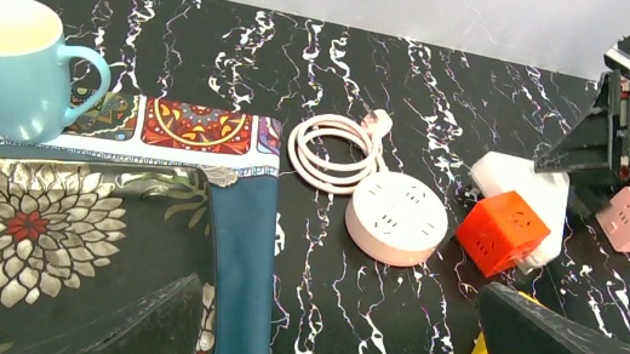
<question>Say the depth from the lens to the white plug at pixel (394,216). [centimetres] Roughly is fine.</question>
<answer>46cm</answer>
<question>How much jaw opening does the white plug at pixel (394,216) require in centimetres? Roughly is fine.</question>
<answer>10cm</answer>
